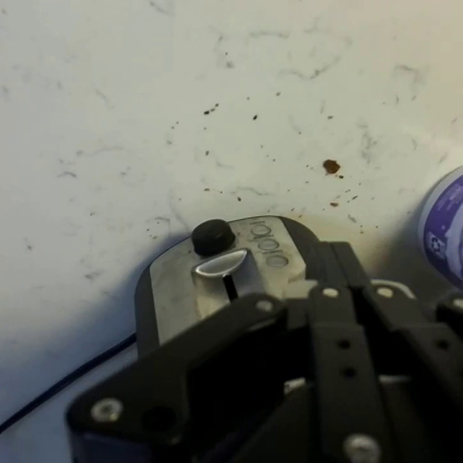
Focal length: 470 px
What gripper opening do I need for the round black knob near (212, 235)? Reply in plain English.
The physical width of the round black knob near (212, 235) comes out to 2.7cm.
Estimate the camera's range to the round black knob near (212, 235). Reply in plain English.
Relative to the camera, the round black knob near (212, 235) sits at a depth of 31.0cm.
